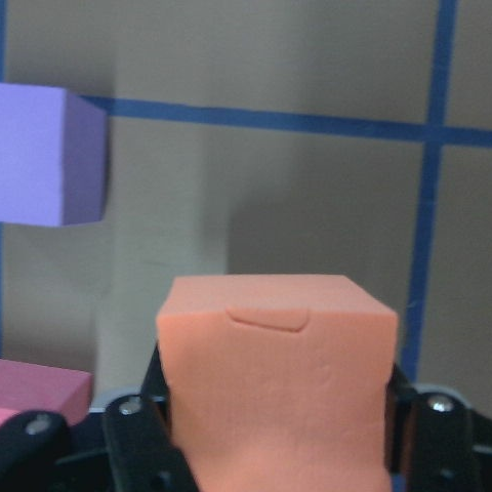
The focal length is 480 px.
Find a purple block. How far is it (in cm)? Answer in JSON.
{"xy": [16, 151], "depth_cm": 20.8}
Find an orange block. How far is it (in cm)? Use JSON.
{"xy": [277, 361], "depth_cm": 12.2}
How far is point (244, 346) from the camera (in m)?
0.122
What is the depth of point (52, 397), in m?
0.244
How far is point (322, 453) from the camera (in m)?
0.123
